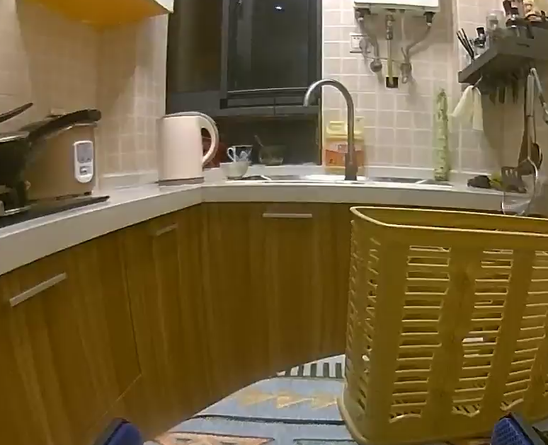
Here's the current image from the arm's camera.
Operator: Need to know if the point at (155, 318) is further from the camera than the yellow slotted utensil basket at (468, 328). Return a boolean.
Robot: True
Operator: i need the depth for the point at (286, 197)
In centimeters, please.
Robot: 128.4 centimeters, roughly.
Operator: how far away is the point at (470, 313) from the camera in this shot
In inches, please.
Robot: Somewhere near 9.4 inches.
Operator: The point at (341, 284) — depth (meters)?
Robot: Close to 1.300 meters.
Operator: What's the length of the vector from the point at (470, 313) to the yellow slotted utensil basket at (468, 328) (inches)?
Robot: Approximately 0.4 inches.
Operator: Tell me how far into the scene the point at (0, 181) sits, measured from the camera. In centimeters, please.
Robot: Approximately 84.2 centimeters.
